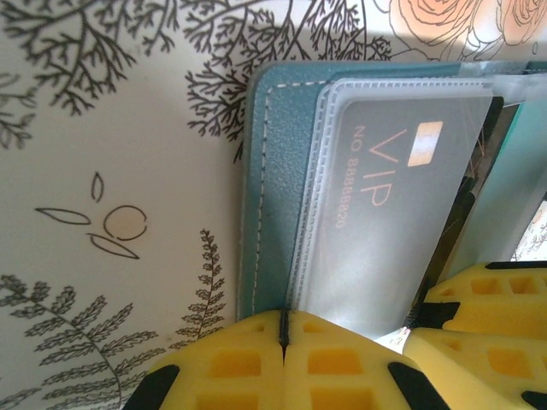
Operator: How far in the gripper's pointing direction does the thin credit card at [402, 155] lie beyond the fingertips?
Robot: 0.8 cm.
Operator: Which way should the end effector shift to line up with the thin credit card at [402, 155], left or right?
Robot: Right.
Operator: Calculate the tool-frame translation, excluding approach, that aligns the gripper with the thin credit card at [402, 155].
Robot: 2.8 cm to the right, 4.8 cm up.
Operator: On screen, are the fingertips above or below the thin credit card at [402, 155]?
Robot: Below.
